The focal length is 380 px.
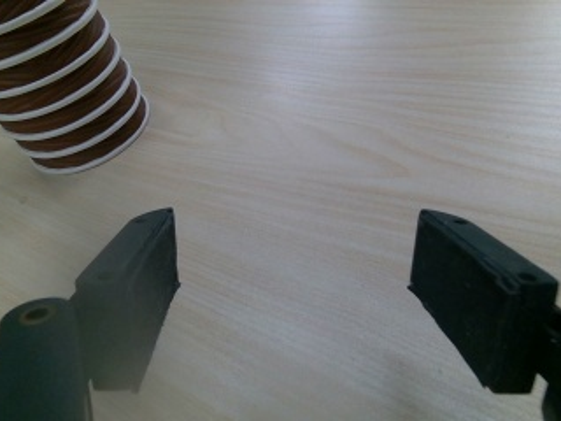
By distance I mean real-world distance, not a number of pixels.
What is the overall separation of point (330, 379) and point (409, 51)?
215mm

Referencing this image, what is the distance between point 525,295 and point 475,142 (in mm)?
148

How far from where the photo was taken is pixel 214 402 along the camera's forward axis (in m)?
0.14

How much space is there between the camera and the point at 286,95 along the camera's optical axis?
248 millimetres

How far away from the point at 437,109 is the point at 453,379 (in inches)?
5.72

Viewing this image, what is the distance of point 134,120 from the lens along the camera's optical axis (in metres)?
0.24

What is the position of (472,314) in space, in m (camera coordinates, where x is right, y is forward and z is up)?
(0.040, 0.081, -0.022)

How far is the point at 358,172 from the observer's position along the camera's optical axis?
19.7 cm

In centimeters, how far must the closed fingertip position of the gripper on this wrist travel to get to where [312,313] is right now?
5.5

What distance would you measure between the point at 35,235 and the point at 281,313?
0.15 m

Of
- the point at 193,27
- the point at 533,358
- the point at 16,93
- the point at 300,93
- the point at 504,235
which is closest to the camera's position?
the point at 533,358

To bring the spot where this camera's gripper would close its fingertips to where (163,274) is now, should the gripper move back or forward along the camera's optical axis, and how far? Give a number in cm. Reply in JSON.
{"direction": "back", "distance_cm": 2.1}

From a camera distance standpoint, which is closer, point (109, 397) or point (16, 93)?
point (109, 397)

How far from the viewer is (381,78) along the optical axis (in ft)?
0.80

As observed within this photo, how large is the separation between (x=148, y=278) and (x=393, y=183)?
0.14 metres

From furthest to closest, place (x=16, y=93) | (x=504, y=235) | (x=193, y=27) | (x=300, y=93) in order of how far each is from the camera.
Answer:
(x=193, y=27) > (x=300, y=93) > (x=16, y=93) > (x=504, y=235)

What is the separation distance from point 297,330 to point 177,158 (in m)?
0.13

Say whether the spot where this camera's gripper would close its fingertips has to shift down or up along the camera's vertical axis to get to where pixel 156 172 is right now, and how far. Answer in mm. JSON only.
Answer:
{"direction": "up", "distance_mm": 29}

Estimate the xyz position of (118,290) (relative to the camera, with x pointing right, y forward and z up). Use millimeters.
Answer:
(-29, 67, -14)

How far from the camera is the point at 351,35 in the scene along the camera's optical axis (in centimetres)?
28.2

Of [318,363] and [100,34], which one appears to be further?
[100,34]

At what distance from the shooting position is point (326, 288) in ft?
0.53

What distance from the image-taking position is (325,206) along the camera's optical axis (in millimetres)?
187

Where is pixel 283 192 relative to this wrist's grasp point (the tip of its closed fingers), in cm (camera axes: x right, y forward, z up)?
(-0.2, 8.4, 1.6)

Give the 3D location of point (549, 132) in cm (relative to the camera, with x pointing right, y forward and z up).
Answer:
(13.3, 19.5, 3.9)

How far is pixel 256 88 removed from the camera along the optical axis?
0.850 feet

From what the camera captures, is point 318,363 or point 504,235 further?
point 504,235
